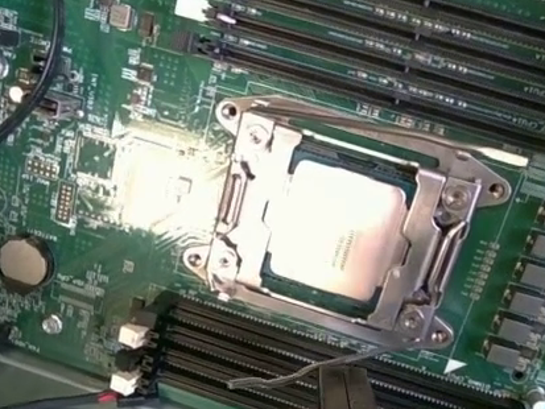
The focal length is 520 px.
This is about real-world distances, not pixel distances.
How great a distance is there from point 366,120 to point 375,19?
0.032 metres

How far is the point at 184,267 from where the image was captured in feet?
0.647

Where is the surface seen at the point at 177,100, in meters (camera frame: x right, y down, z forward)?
(-0.033, -0.036, 0.185)

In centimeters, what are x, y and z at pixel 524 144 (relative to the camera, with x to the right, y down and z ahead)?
(8.1, -1.9, 16.3)

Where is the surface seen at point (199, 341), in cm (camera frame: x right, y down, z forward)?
(-2.7, 5.2, 19.8)

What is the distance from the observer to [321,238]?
0.176 m

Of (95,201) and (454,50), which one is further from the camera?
(95,201)

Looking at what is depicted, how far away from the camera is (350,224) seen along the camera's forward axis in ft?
0.568

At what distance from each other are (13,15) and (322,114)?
0.378 ft

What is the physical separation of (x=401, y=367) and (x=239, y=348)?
0.200ft

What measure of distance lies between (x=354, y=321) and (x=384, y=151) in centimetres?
6.1

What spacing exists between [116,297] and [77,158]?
55mm

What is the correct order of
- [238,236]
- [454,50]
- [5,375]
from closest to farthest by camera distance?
1. [454,50]
2. [238,236]
3. [5,375]

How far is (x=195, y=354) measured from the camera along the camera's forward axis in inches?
7.87

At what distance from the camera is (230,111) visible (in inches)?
7.17

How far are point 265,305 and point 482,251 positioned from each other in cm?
7.9

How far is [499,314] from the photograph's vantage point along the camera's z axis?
176 mm

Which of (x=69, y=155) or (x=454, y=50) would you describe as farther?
(x=69, y=155)

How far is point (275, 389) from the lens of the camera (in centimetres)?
19.7

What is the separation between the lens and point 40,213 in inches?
8.07

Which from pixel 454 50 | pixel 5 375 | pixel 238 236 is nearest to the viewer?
pixel 454 50

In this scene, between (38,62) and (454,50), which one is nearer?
(454,50)

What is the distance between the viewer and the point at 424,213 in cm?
16.8
